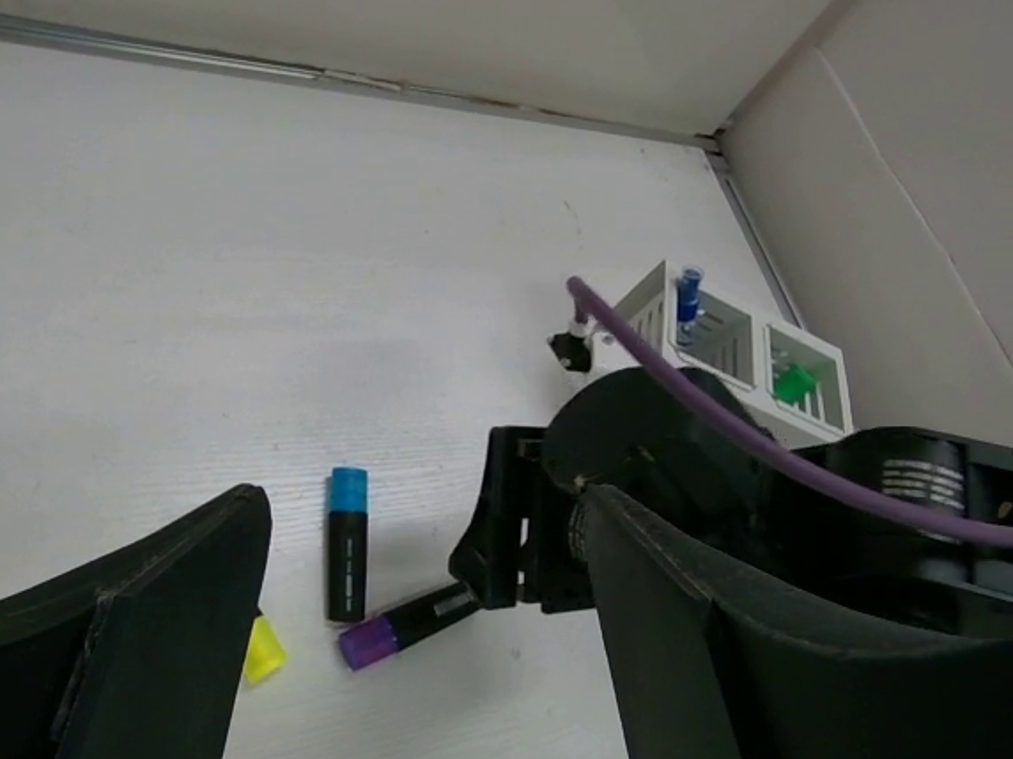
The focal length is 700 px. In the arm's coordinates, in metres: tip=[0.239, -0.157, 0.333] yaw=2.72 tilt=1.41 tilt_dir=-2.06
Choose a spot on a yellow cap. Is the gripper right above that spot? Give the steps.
Yellow cap: at (266, 655)
Spot straight below the gripper: (229, 692)
Gap right in the image ≈ 0.016 m
Gap up in the image ≈ 0.019 m
Image right, in the arm's axes = (cos(yaw), sin(yaw)) = (cos(2.72), sin(2.72)) = (-0.912, 0.409)
Image up, in the arm's axes = (-sin(yaw), cos(yaw)) = (-0.409, -0.912)
Move = gap right × image right + gap up × image up = 0.016 × (-0.912, 0.409) + 0.019 × (-0.409, -0.912) = (-0.022, -0.011) m
Target = tip + move = (0.239, -0.157) + (-0.022, -0.011) = (0.217, -0.168) m
Length of the move = √((-0.022)² + (-0.011)²) = 0.025 m
Lined up (within 0.02 m)? 0.025 ≥ 0.02, so no
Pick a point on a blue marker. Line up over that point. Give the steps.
Blue marker: at (349, 482)
Spot straight below the gripper: (229, 692)
Gap right in the image ≈ 0.059 m
Gap up in the image ≈ 0.138 m
Image right, in the arm's axes = (cos(yaw), sin(yaw)) = (cos(2.72), sin(2.72)) = (-0.912, 0.409)
Image up, in the arm's axes = (-sin(yaw), cos(yaw)) = (-0.409, -0.912)
Move = gap right × image right + gap up × image up = 0.059 × (-0.912, 0.409) + 0.138 × (-0.409, -0.912) = (-0.110, -0.102) m
Target = tip + move = (0.239, -0.157) + (-0.110, -0.102) = (0.129, -0.259) m
Length of the move = √((-0.110)² + (-0.102)²) = 0.150 m
Already lined up (within 0.02 m)? 0.150 ≥ 0.02, so no
